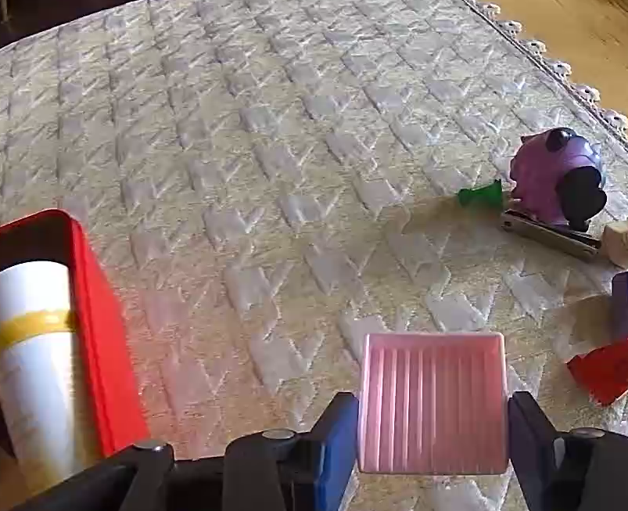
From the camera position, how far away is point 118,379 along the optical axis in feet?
0.74

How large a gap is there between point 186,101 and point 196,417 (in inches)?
9.20

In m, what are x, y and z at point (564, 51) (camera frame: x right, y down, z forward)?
(0.197, -0.169, 0.426)

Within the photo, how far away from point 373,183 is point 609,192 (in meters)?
0.14

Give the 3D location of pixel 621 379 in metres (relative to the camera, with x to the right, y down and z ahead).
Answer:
(0.131, 0.054, 0.225)

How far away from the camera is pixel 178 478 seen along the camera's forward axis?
91mm

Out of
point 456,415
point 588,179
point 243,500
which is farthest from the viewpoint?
point 588,179

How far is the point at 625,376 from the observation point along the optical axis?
0.734 feet

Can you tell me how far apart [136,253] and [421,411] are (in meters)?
0.22

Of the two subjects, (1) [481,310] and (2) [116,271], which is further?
(2) [116,271]

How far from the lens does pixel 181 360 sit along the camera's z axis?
0.875ft

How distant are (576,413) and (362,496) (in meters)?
0.10

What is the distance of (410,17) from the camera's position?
45.8 cm

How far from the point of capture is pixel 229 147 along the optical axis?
361mm

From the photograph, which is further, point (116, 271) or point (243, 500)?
point (116, 271)

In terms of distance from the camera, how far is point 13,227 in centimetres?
24.4

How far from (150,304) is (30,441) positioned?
114mm

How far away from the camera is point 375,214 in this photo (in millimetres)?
317

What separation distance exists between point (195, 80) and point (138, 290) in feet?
0.61

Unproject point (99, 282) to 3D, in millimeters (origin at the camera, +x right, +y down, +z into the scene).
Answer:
(-99, 12, 257)

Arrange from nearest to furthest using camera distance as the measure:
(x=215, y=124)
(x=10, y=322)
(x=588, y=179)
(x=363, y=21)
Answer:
(x=10, y=322), (x=588, y=179), (x=215, y=124), (x=363, y=21)

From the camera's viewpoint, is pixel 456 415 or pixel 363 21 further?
pixel 363 21

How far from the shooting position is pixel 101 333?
0.733 ft
